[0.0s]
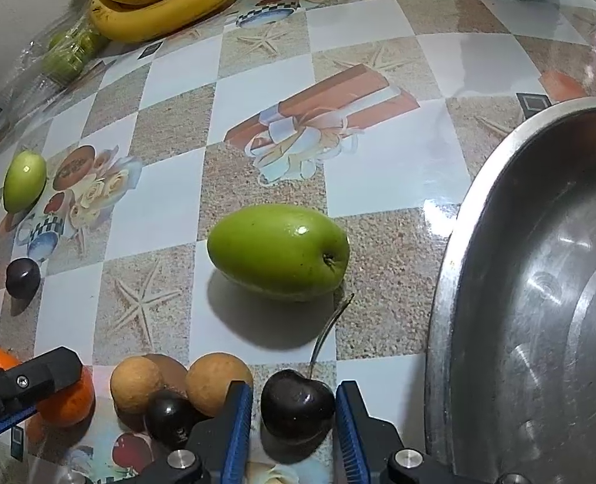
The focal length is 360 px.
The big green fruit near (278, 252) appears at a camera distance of 124 millimetres.
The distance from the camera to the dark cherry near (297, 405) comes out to 114 millimetres.
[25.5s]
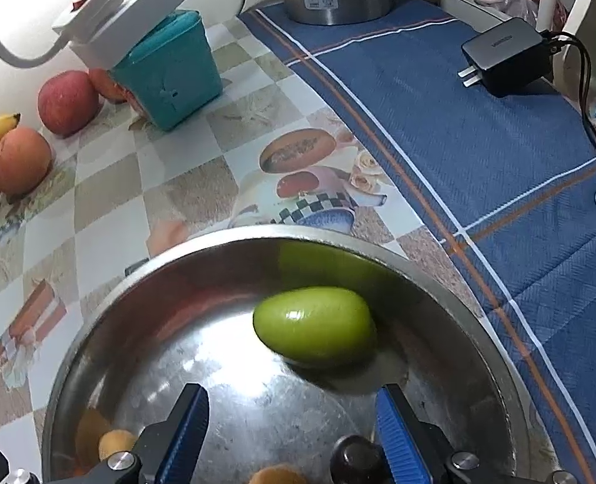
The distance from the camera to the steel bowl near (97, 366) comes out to 169 millimetres.
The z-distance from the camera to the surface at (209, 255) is 181 millimetres.
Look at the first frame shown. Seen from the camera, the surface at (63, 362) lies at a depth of 137 millimetres.
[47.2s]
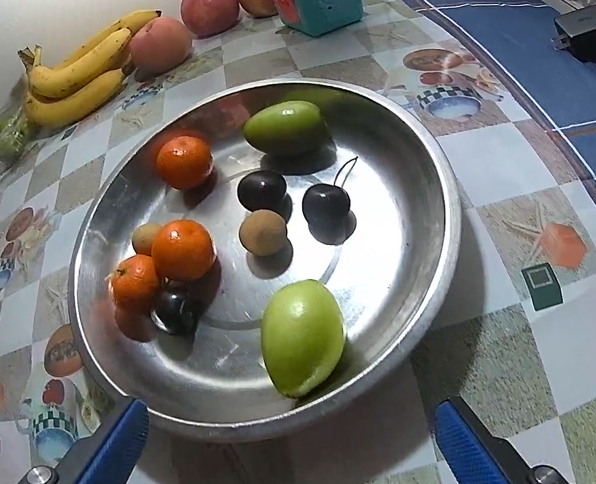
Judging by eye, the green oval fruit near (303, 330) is 146 millimetres from the camera.
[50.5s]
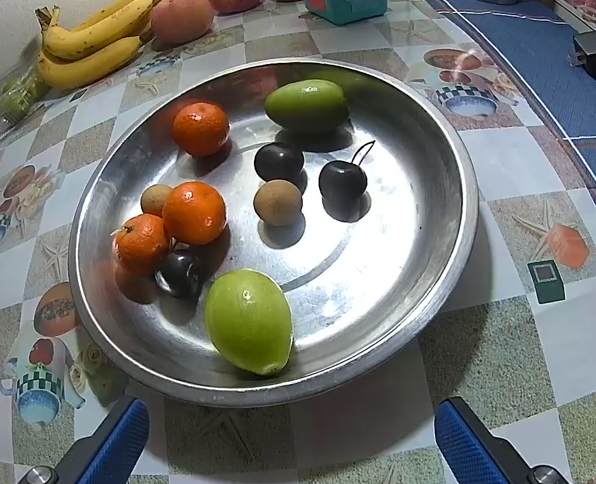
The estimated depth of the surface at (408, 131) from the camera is 216 millimetres.
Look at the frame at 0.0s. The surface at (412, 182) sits 156 millimetres from the camera.
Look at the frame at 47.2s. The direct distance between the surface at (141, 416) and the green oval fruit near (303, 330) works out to 74 millimetres.
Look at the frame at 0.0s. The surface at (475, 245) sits 107 millimetres from the camera.
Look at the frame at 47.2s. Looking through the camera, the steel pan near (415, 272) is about 181 millimetres away.
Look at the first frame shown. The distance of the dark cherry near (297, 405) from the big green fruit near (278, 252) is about 53 millimetres.
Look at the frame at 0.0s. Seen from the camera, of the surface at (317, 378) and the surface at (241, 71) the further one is the surface at (241, 71).
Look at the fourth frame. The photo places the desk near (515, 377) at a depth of 145 millimetres.
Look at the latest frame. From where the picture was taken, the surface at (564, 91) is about 248 millimetres away.
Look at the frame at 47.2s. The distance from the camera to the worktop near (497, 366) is 149 millimetres.
